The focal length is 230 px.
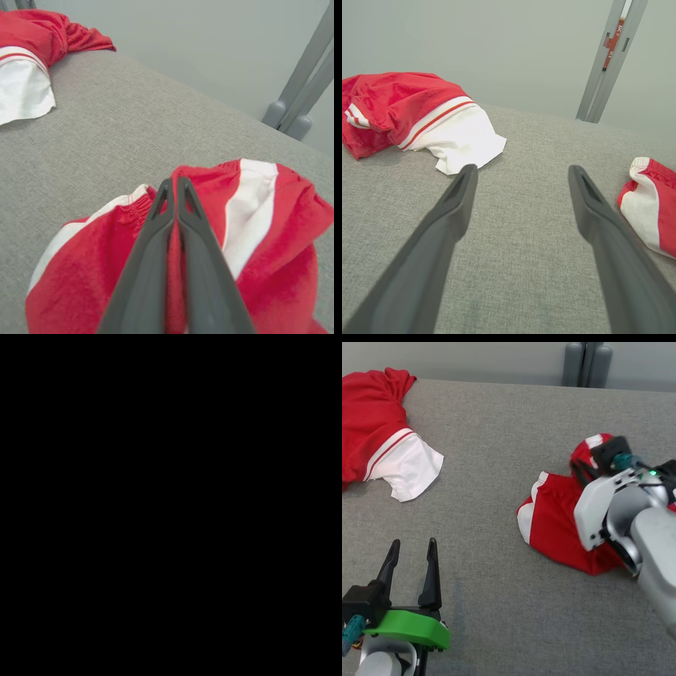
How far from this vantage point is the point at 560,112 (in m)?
0.743

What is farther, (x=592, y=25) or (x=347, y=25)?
(x=347, y=25)

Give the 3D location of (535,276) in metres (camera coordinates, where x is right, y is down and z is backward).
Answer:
(0.021, 0.087, -0.180)

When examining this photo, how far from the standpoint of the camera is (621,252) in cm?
6.1

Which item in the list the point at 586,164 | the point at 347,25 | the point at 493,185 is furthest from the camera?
the point at 347,25

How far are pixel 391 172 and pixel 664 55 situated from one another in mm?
731

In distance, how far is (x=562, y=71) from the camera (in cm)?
66.6

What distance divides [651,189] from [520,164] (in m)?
0.143

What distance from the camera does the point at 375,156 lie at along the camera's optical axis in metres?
0.266

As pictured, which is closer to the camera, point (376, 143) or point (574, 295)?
point (574, 295)

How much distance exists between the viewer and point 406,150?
0.277 meters

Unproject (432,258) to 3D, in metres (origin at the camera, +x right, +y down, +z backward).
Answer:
(-0.022, 0.026, -0.066)

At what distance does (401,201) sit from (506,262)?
116 mm

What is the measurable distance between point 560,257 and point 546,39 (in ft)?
2.007

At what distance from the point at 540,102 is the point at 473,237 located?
614 millimetres

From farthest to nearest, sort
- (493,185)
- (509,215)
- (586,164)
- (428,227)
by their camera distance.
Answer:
(586,164) > (493,185) > (509,215) > (428,227)

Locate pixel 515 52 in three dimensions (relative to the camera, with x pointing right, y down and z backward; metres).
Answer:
(0.019, -0.334, -0.651)

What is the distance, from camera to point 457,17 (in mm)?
612

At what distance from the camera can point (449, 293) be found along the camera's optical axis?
6.54 inches

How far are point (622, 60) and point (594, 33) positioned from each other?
11.0 centimetres

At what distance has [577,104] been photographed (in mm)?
721

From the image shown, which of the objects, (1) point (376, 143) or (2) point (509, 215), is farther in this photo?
(1) point (376, 143)

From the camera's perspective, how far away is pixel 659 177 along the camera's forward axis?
23.9 centimetres
